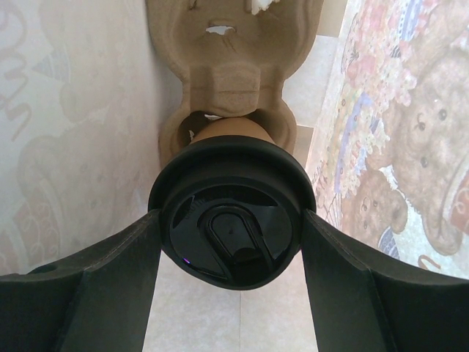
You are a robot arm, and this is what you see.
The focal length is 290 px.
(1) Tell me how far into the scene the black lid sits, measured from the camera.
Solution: 5.1 inches.
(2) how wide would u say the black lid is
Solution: 2.9 inches.
